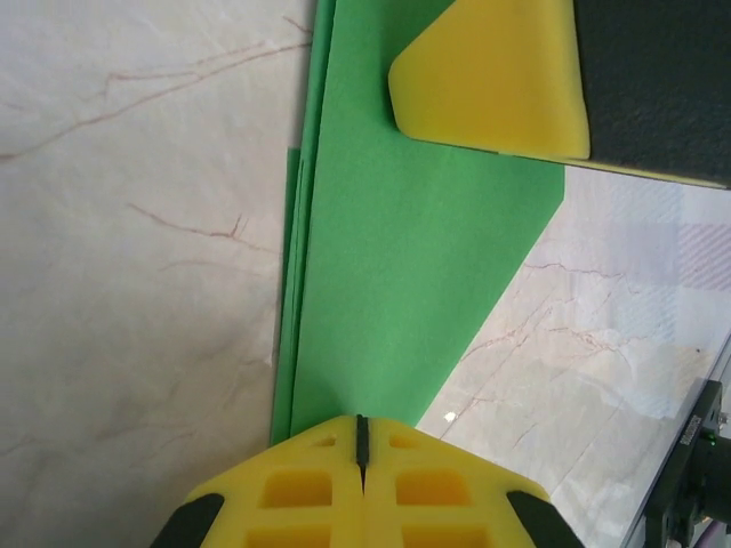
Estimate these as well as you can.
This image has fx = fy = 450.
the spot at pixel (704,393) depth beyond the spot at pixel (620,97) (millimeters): 338
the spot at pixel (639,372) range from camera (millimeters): 252
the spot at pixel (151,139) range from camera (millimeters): 64
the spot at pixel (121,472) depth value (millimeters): 65
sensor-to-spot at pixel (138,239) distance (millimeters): 64
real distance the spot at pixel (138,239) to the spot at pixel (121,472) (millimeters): 34
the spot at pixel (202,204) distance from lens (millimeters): 70
